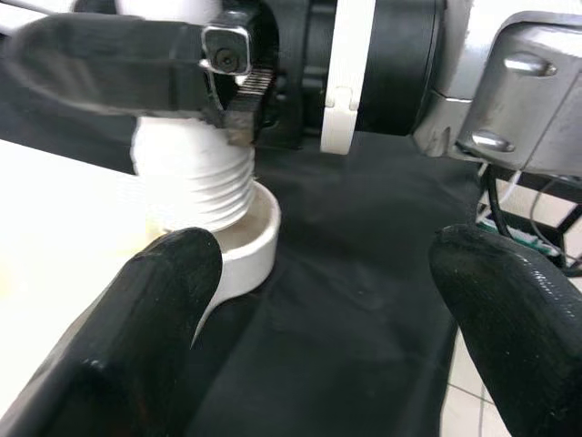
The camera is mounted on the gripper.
Point [210, 110] is at a depth of 9.7 cm.
The extra depth of point [357, 237] over point [490, 321] is 17.8 cm.
Point [523, 155] is at a depth of 10.2 cm.
Of point [205, 63] and point [268, 229], the one sitting further away is point [268, 229].
